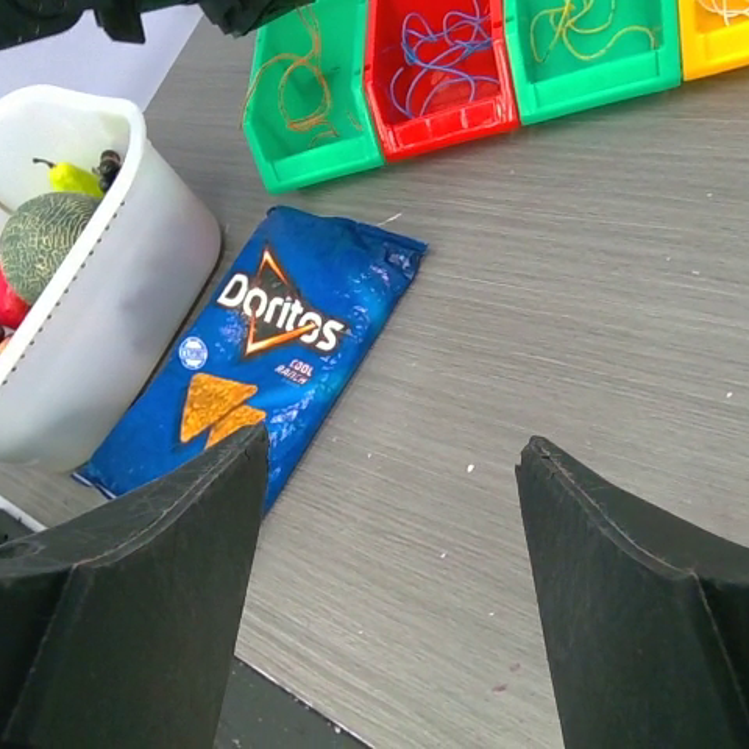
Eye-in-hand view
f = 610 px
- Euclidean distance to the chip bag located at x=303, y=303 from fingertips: 368 mm.
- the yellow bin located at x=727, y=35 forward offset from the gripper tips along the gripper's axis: 374 mm.
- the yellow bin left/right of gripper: Right.
